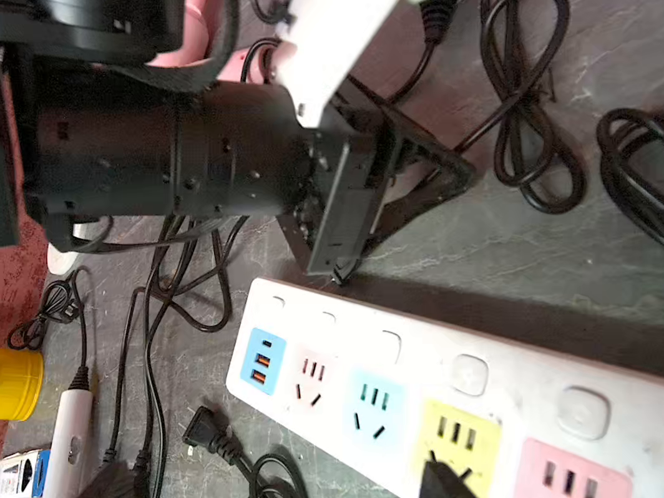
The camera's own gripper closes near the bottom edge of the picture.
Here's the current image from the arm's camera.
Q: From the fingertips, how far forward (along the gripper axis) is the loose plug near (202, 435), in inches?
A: About 6.4 in.
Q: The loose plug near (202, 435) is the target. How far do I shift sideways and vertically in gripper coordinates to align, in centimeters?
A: It's 5.6 cm left and 16.9 cm down in the gripper's frame.
